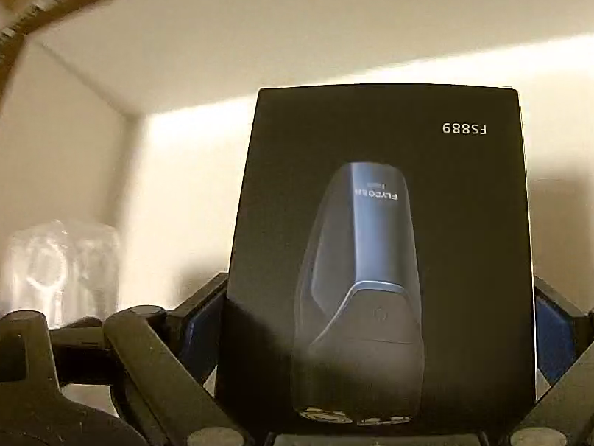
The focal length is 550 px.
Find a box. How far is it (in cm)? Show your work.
Pixel: (379, 293)
Endpoints: (231, 257), (529, 258)
Size in the image = √((529 - 231)² + (258 - 257)²) = 298 px
Physical size ≈ 7.2 cm
Depth = focal length · physical size / size in the image = 550 · 7.2 / 298 = 13.3 cm
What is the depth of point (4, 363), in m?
0.069
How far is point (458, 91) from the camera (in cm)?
14.7
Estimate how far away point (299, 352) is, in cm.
11.7
